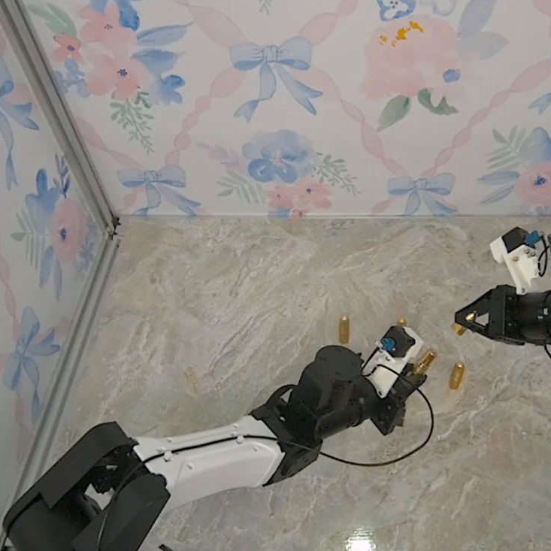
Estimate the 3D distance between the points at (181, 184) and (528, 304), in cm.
80.9
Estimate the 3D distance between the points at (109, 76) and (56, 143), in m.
0.177
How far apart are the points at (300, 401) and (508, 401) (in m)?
0.453
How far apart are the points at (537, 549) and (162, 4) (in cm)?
101.9
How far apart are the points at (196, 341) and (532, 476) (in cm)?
62.3
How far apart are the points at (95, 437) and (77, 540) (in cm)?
8.0
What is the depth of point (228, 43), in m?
0.960
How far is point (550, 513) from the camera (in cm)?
84.9
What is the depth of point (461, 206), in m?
1.256
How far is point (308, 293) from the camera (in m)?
1.112
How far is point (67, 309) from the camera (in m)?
1.134
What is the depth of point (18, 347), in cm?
93.8
